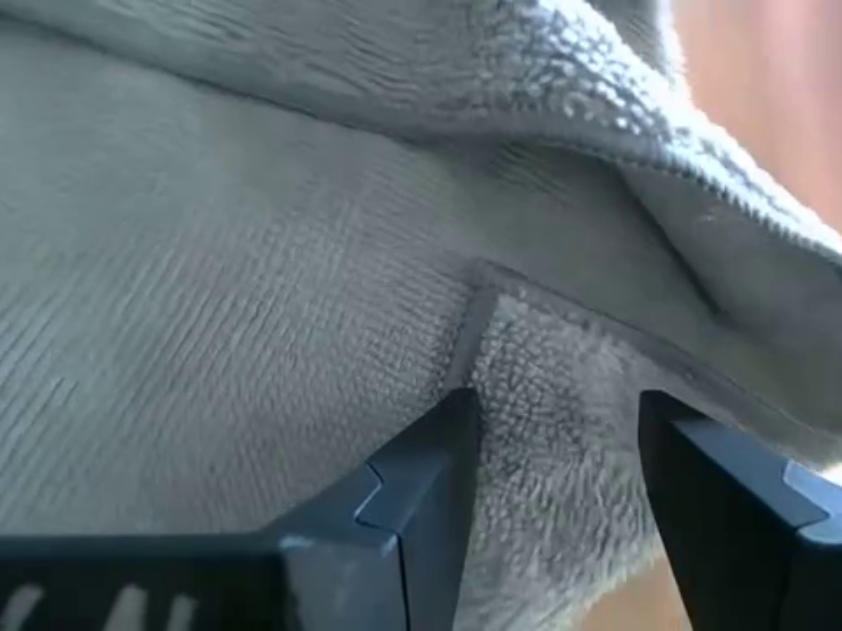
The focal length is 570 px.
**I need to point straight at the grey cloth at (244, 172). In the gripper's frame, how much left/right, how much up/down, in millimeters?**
Left: 60 mm and up: 44 mm.

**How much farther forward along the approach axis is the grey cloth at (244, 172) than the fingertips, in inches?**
0.6 in.

